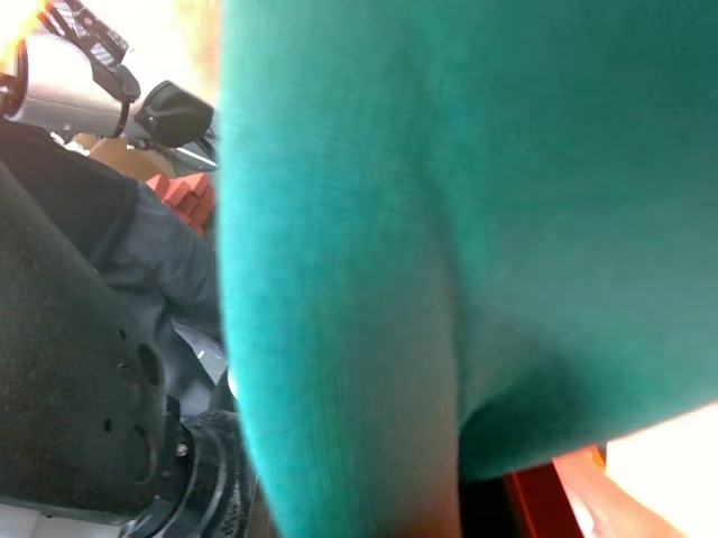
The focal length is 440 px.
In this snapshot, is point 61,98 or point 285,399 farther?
point 61,98

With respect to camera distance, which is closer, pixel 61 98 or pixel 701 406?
pixel 701 406

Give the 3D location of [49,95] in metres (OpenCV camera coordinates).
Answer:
(-0.206, -0.118, 0.298)

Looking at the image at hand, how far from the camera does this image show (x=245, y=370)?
55 mm

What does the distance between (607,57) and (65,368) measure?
13.1cm

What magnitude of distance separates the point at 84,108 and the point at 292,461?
34.6cm

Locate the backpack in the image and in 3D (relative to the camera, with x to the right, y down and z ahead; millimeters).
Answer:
[471, 224], at (15, -6, 55)

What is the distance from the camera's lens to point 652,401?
0.07 metres

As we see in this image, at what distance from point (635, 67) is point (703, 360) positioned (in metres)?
0.04

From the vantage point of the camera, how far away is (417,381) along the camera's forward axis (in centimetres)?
5.7

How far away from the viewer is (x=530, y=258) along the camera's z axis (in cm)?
5.8

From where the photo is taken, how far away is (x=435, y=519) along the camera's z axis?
6.1 centimetres

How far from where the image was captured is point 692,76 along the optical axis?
0.05 m

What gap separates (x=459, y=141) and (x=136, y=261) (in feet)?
2.34

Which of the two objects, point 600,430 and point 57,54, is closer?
point 600,430

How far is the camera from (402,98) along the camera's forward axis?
49 mm

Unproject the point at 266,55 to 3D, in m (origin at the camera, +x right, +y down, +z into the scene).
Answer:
(-0.009, -0.023, 0.048)

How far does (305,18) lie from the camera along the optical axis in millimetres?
46
